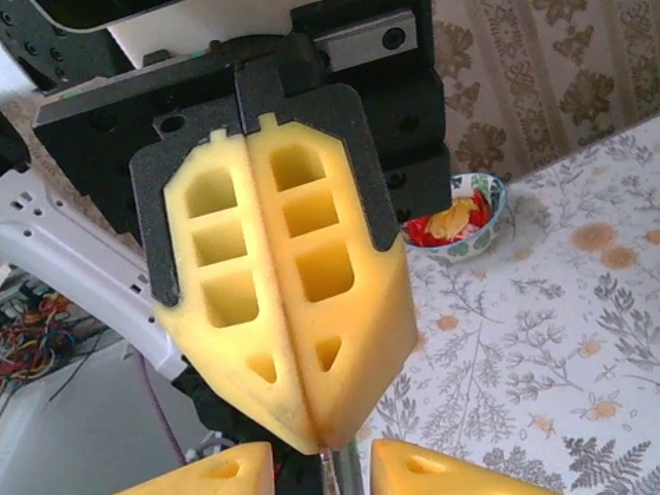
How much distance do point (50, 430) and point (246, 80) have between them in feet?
2.475

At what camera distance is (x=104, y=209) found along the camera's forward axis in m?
0.150

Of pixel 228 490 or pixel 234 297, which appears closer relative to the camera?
pixel 228 490

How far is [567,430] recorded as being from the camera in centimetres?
39.4

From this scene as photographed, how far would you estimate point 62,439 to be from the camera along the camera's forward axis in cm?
68.8

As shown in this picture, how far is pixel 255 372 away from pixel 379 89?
0.086 meters

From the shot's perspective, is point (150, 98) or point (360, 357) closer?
point (360, 357)

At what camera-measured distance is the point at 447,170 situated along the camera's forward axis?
161mm

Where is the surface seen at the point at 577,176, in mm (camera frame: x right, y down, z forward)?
(276, -79, 610)

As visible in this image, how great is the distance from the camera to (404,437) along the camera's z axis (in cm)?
45.4

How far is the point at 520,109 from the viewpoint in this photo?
695 millimetres

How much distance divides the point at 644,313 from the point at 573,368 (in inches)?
2.96

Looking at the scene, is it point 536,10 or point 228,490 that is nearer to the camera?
point 228,490

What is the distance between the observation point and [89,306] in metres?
0.408

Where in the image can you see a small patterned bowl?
[461,213]

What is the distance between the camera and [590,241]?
52.7cm

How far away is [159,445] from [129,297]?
264 millimetres

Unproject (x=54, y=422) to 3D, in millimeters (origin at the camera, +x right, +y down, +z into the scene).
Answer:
(-383, 243, 730)
